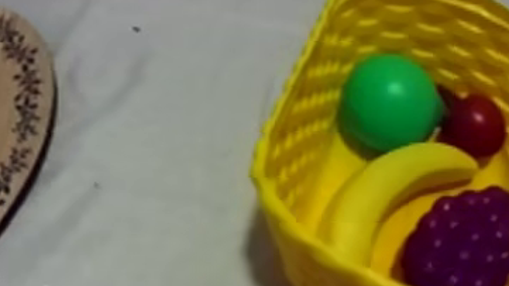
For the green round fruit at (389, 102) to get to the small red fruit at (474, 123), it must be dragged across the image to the right.
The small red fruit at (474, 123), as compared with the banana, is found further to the right in the image.
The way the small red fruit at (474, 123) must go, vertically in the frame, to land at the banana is down.
